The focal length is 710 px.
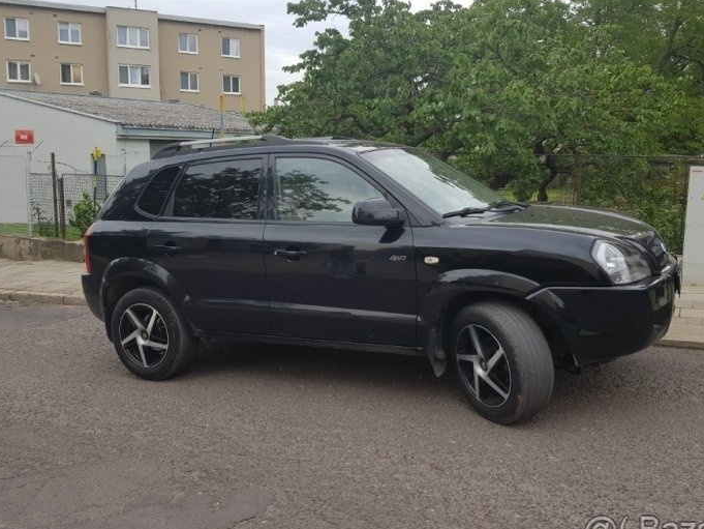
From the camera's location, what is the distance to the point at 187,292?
548 centimetres

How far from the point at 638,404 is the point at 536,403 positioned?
0.95m

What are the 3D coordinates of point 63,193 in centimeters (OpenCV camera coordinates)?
(-532, -132, 1334)

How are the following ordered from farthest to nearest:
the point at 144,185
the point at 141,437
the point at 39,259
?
the point at 39,259
the point at 144,185
the point at 141,437

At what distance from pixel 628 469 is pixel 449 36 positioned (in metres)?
8.90

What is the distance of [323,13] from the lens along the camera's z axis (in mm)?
11886

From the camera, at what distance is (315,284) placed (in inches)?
196

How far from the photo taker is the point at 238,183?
5.46 metres

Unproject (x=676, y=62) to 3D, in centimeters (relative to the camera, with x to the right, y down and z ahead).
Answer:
(1428, -887, 3084)

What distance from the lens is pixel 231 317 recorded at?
17.6 feet

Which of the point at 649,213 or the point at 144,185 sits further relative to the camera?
the point at 649,213

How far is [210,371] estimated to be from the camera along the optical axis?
5941 mm

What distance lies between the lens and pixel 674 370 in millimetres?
5546

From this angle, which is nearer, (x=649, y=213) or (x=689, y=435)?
(x=689, y=435)

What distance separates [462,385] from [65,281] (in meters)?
7.98

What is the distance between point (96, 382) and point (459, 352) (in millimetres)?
3010

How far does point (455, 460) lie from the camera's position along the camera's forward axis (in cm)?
397

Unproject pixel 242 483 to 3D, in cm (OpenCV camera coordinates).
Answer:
(-58, 115, 380)

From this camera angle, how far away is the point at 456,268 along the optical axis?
4.46m

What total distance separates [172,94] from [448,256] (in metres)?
48.8

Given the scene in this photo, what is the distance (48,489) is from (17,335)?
4.32 m

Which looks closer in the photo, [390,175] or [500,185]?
[390,175]

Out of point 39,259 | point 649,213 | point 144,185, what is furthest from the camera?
point 39,259
